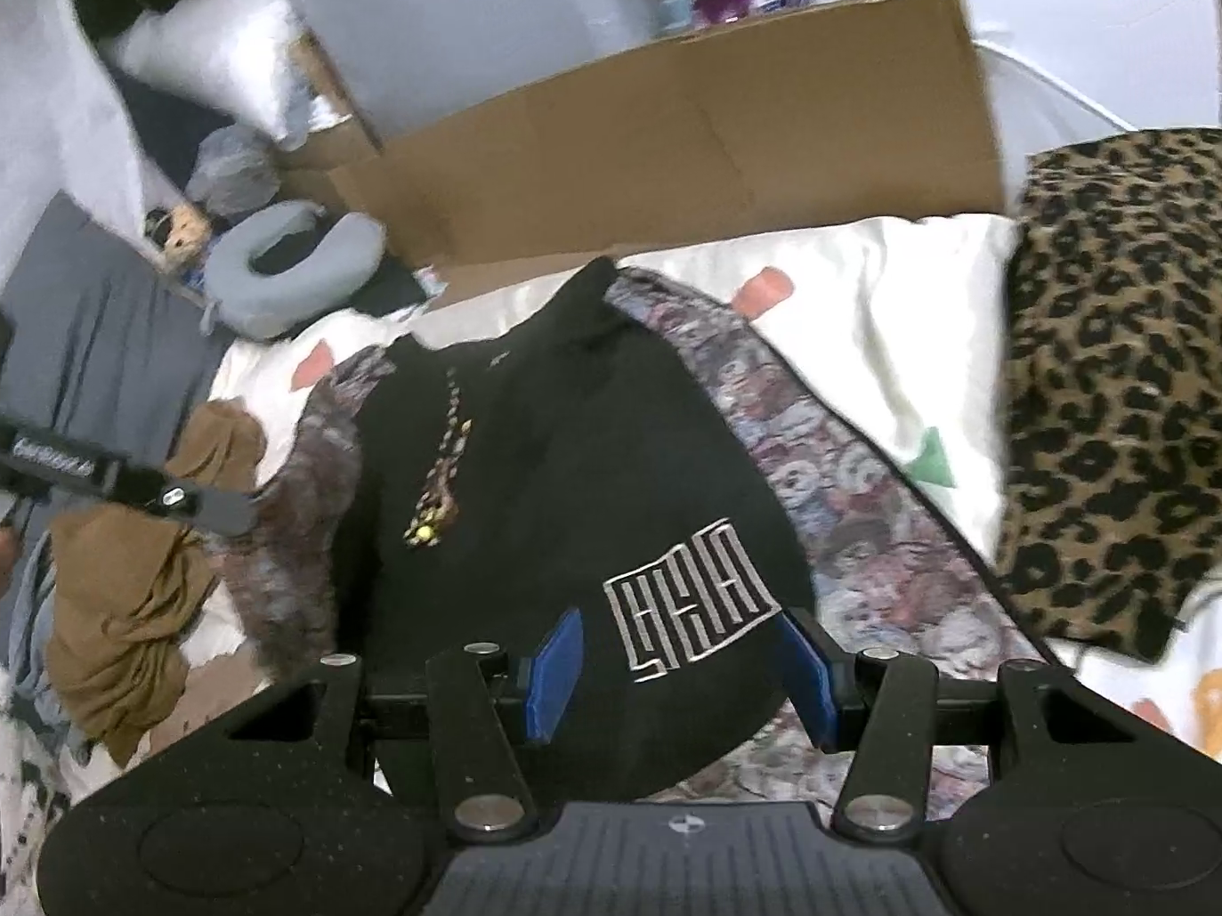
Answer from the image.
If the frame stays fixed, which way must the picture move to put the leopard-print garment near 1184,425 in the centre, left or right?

left

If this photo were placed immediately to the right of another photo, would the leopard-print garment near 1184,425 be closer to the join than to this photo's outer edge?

no

